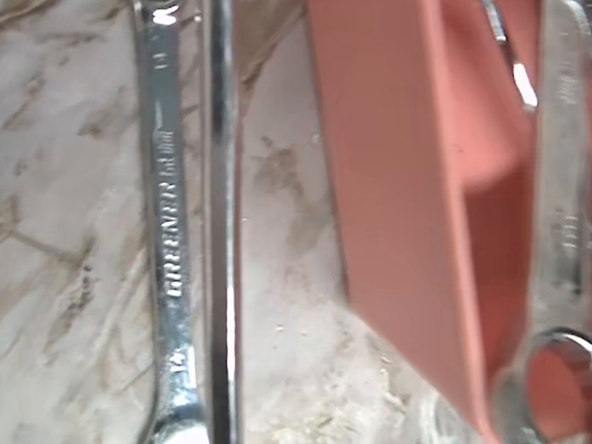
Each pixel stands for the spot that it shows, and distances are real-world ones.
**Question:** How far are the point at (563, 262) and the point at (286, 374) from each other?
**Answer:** 10.3 centimetres.

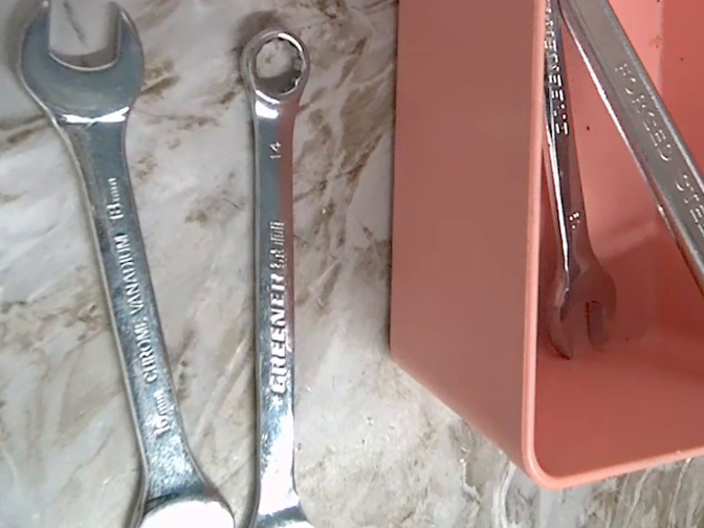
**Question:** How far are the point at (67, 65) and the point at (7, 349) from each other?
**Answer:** 7.7 centimetres.

